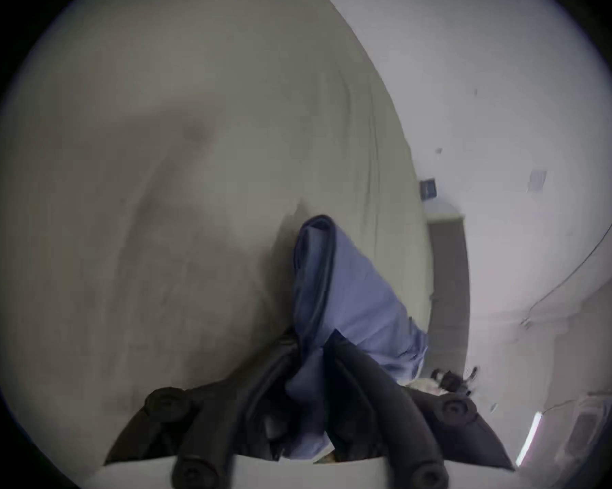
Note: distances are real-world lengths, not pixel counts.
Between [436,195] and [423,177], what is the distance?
0.20 m

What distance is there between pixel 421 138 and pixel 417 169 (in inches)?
9.57

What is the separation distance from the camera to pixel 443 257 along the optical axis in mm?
1097

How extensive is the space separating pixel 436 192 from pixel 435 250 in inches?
16.28

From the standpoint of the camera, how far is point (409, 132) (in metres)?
0.86

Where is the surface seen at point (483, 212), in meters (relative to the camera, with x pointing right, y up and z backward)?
(1.405, 0.264, -1.095)

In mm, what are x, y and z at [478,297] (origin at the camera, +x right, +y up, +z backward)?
(2436, -746, -1950)

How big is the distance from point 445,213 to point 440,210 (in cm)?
6.2

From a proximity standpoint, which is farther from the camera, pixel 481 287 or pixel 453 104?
pixel 481 287

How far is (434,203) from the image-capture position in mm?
1238

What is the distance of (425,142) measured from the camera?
86.7 centimetres

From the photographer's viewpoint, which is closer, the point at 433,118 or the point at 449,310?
the point at 433,118

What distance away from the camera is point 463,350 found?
0.75 m

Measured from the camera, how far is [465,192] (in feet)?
3.40

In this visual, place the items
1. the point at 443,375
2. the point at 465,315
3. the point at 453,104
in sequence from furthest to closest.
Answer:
1. the point at 465,315
2. the point at 453,104
3. the point at 443,375

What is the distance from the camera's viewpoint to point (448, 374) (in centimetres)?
33.6

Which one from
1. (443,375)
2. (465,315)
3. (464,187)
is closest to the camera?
(443,375)

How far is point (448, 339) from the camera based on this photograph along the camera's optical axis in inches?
32.67

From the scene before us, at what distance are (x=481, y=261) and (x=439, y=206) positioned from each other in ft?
3.74

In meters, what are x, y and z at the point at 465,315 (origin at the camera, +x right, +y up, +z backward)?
(0.946, -0.422, -0.838)

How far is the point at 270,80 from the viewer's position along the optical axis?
109mm

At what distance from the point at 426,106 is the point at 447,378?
44.63 inches

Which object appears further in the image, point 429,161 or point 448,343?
point 429,161
